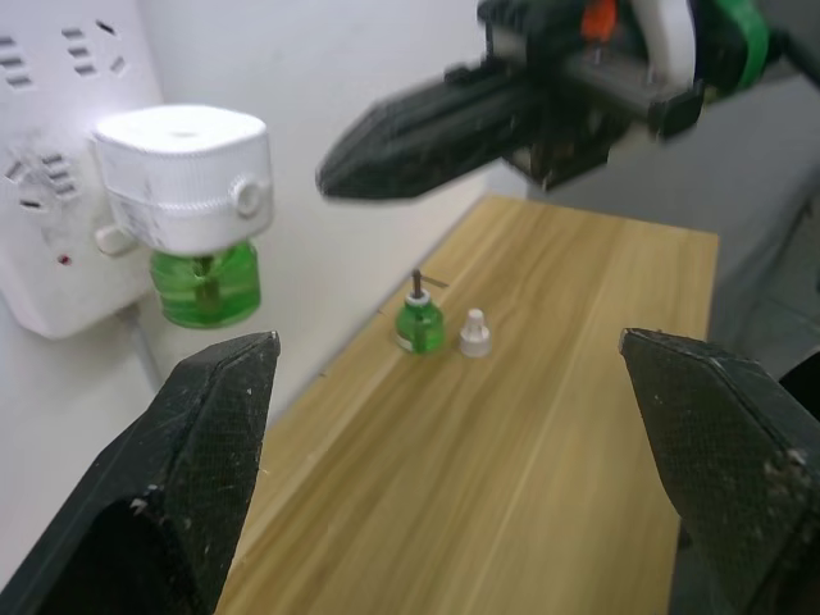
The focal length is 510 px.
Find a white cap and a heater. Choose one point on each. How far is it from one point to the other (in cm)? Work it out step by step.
White cap: pixel (477, 333), depth ≈ 44.3 cm
Heater: pixel (186, 173), depth ≈ 17.3 cm
Difference in the image plane ≈ 15.4 cm
Depth difference = 44.3 − 17.3 = 27.0 cm
Total distance = √(difference in the image plane² + depth difference²) = √(15.4² + 27.0²) = 31.1 cm
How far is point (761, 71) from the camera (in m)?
0.15
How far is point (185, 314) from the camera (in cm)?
20.5
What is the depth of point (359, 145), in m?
0.14
